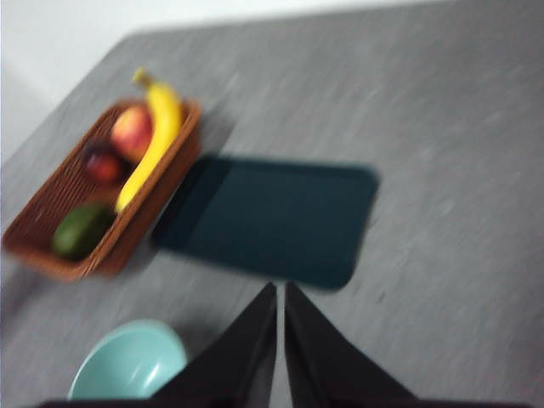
Looking through the wrist camera, the vertical separation between the gripper's forward line and the teal bowl near (134, 360) is 22 centimeters down.
The approach depth from the fingertips to the teal bowl near (134, 360) is about 20 centimeters.
Along where the gripper points, the separation between its tips and the avocado near (86, 224) is 34 centimeters.
Measured against the claw, the teal bowl near (134, 360) lies left.
